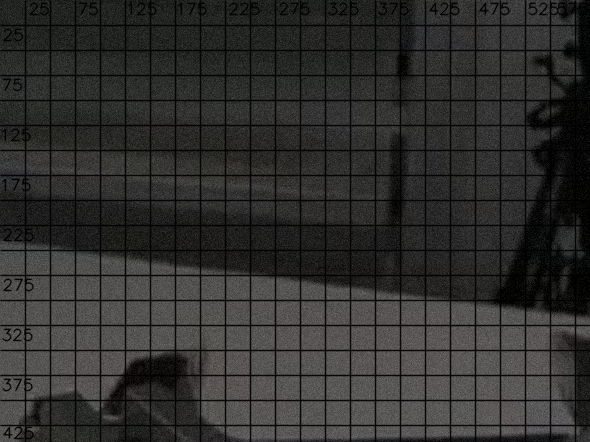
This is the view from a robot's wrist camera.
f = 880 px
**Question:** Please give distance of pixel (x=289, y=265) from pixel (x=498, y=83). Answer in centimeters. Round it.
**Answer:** 50 cm.

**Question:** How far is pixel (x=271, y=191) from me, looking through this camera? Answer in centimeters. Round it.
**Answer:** 117 cm.

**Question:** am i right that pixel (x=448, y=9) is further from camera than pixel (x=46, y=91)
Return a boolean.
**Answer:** False

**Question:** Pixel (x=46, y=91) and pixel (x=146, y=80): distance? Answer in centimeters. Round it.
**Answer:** 20 cm.

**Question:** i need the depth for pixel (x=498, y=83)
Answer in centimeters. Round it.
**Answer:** 156 cm.

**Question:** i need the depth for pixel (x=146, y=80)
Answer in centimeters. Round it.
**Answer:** 159 cm.

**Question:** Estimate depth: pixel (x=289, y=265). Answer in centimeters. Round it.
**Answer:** 158 cm.

